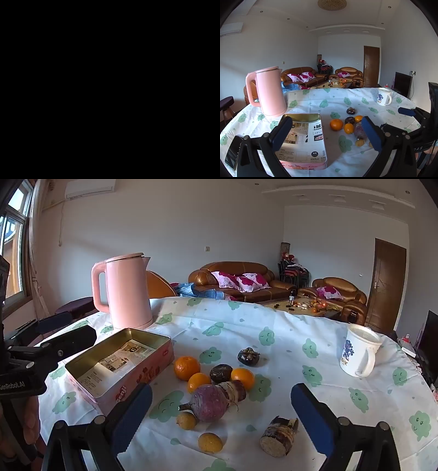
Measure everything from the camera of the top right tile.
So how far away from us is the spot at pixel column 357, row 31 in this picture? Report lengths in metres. About 3.084 metres.
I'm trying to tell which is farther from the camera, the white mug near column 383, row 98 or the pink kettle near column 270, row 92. The white mug.
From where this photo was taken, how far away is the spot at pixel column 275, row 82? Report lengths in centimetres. About 31.2 centimetres.
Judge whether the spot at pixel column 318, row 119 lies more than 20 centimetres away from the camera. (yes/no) Yes.
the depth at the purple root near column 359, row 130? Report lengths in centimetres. About 22.1 centimetres.
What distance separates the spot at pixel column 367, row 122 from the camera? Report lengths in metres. About 0.090 metres.
